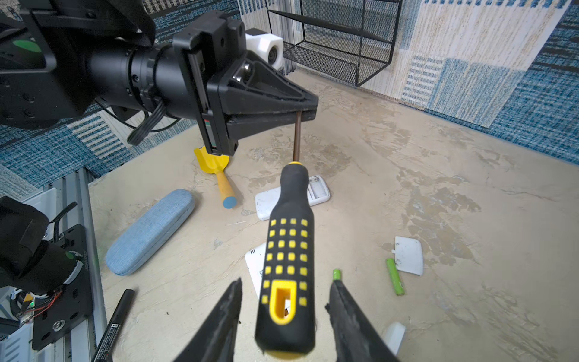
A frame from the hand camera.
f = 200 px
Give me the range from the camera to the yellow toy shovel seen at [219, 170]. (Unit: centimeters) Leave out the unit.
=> 44.7
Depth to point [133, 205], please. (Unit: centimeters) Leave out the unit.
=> 43.6
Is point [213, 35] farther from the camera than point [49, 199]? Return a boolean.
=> false
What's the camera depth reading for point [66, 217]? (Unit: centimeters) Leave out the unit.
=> 44.0
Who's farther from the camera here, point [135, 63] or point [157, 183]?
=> point [157, 183]
